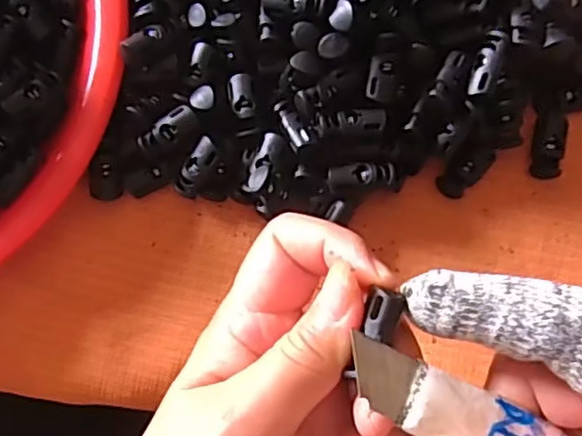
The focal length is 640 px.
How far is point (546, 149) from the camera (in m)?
0.279
